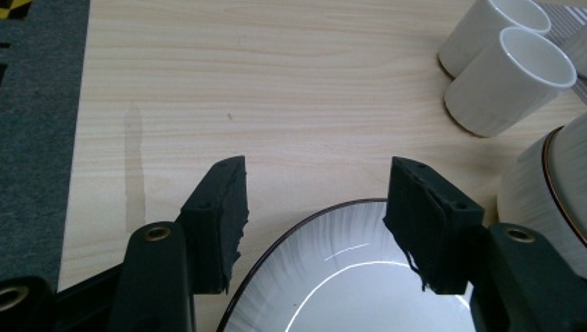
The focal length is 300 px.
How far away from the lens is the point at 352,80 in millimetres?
258

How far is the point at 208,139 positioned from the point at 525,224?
19.7 cm

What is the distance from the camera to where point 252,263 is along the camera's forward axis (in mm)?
164

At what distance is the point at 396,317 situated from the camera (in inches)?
6.43

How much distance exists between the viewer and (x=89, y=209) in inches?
6.17

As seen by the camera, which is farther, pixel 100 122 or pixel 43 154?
pixel 43 154

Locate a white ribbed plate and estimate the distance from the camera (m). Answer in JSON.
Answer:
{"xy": [346, 284], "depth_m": 0.159}

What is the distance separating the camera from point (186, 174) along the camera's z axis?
0.179 metres

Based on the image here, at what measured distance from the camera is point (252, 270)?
0.122m

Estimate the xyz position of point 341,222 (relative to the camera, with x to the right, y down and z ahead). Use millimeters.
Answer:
(24, 28, 150)

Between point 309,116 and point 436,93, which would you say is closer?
point 309,116

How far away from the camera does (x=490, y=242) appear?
2.61 inches

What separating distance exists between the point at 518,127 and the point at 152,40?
0.330 m

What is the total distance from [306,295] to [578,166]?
0.152 metres

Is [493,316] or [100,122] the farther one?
[100,122]

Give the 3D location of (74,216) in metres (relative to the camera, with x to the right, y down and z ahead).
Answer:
(-0.113, 0.026, 0.153)

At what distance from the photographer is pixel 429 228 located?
0.257 ft

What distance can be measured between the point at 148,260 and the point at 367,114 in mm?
211
